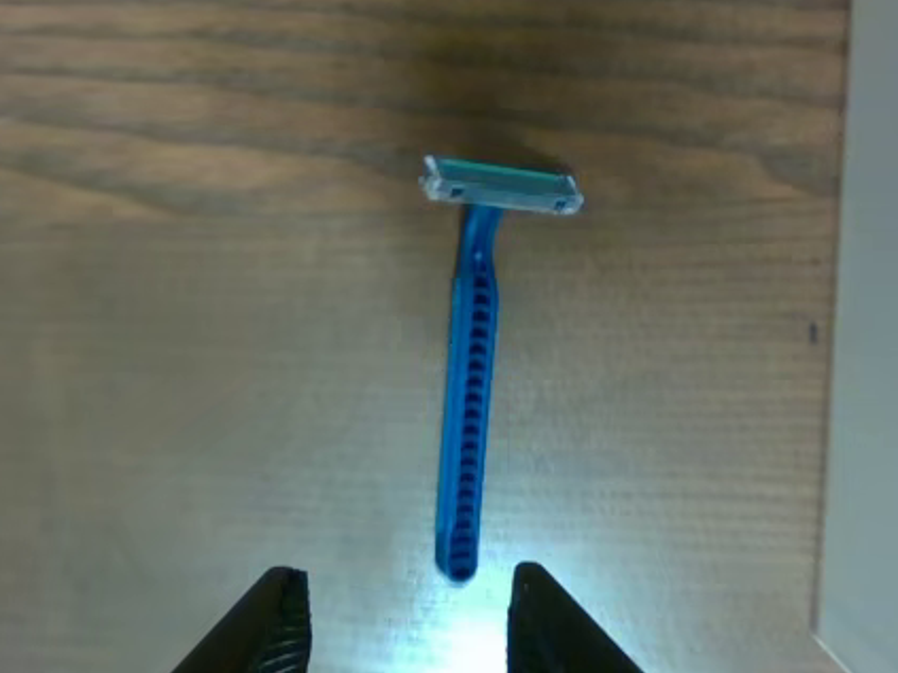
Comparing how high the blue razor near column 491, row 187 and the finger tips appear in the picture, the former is higher.
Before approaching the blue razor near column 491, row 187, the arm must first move 2.5cm to the right and 3.5cm up.
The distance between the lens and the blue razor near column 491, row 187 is 16.8cm.
